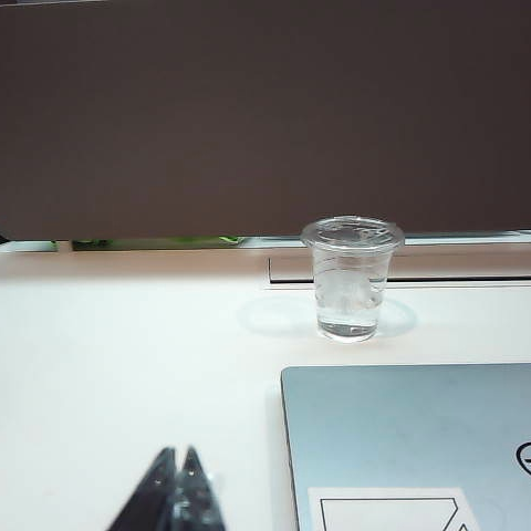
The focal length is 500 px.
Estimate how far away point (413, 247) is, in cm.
73.7
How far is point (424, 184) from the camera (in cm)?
69.5
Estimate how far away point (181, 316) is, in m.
0.556
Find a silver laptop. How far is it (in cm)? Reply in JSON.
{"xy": [426, 447], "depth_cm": 32.6}
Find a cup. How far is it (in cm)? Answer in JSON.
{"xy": [353, 248], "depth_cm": 45.2}
